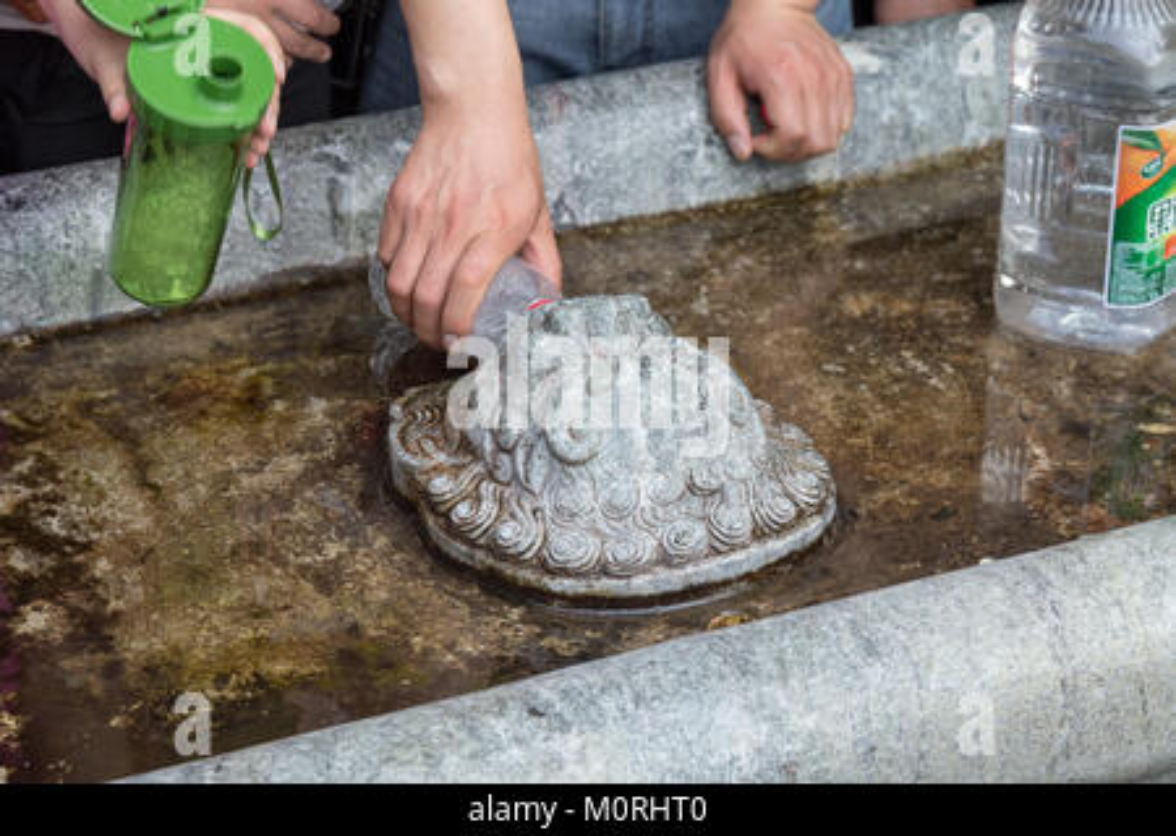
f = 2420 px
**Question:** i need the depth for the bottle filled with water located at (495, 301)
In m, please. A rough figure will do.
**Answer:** Approximately 1.5 metres.

